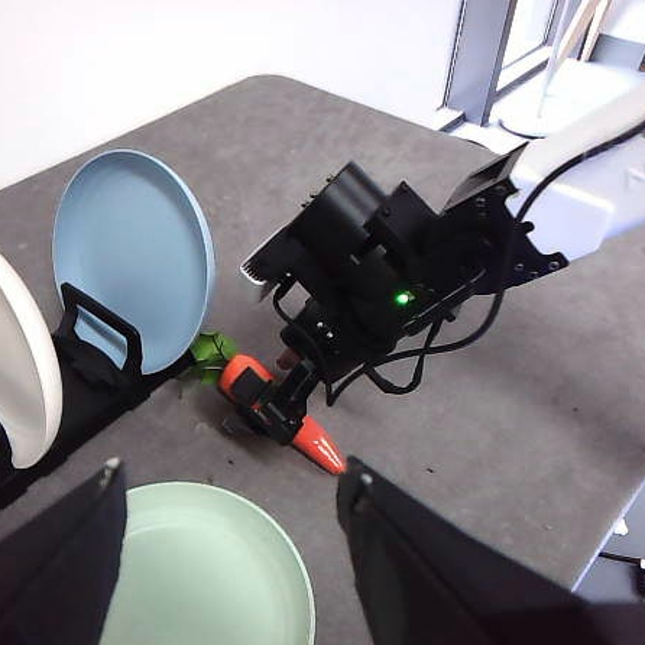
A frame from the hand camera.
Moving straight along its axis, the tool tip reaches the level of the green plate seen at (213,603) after 26.0 cm.
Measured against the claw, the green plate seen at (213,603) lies left.
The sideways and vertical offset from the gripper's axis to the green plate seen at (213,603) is 1.5 cm left and 26.2 cm down.
